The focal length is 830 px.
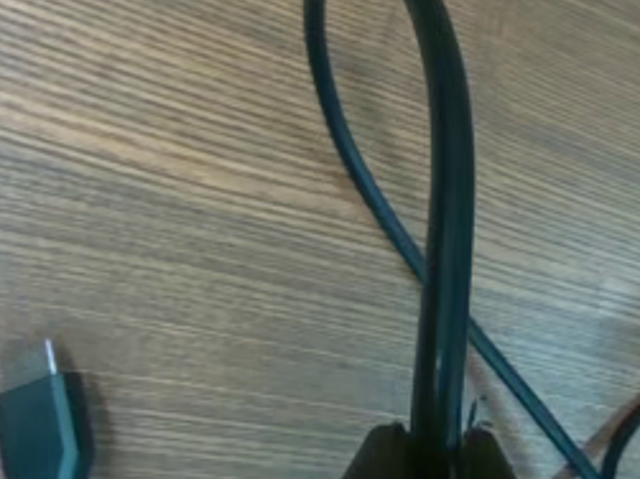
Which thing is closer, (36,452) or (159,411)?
(36,452)

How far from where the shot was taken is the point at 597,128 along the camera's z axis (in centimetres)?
28.9

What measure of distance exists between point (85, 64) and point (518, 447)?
18.1cm

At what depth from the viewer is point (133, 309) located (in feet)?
0.766

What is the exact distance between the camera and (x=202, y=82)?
23.8 cm

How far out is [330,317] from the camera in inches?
9.97

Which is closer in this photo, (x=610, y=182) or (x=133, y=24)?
(x=133, y=24)

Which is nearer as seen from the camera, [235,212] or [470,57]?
[235,212]

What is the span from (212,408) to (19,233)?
0.070 metres

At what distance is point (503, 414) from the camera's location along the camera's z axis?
276 millimetres

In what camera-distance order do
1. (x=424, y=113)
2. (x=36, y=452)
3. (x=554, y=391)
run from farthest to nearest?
(x=554, y=391) → (x=424, y=113) → (x=36, y=452)

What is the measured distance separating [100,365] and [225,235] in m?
0.047

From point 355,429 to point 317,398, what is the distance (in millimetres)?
16

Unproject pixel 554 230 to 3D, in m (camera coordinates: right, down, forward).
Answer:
(0.082, -0.003, 0.282)

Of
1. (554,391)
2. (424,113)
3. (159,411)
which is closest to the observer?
(159,411)

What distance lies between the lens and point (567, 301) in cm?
28.5

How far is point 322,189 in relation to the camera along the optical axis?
9.91 inches

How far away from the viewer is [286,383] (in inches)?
9.82

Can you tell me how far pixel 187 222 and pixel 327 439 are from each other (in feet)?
0.253

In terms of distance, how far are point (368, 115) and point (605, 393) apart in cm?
13.4

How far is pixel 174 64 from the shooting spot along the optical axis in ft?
0.772

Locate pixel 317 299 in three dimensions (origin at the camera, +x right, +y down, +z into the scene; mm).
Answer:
(0, 18, 252)

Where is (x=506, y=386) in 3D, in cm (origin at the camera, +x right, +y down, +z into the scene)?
(6.3, 4.9, 27.6)
